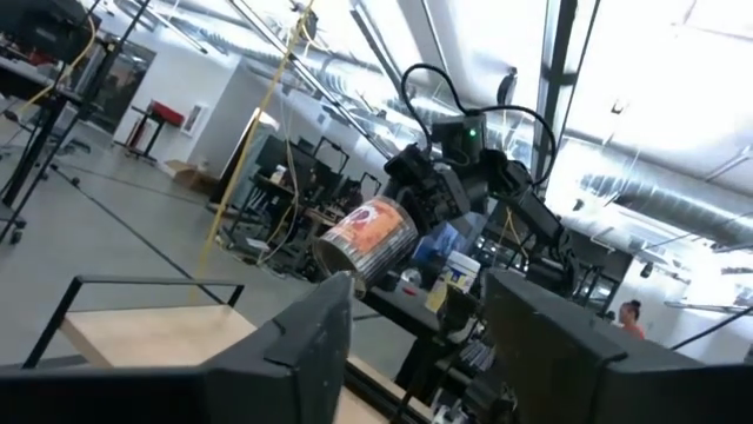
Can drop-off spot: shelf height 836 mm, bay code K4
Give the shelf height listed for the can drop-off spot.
The shelf height listed for the can drop-off spot is 836 mm.

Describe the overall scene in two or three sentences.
The view is tilted and shows a large indoor workspace with a grey floor, exposed ceiling ducts and cluttered desks. A black robot arm holds a metal can with an orange label, while dark gripper fingers show at the bottom edge. A light wooden surface with a black metal handle or frame is at the lower left.

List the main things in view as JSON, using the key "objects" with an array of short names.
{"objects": ["robot arm", "metal can with orange label", "gripper fingers", "light wooden surface", "black metal frame", "yellow cable", "ceiling ducts", "desks", "person"]}

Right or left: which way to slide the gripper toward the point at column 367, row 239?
left

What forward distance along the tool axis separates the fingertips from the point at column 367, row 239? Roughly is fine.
25 centimeters

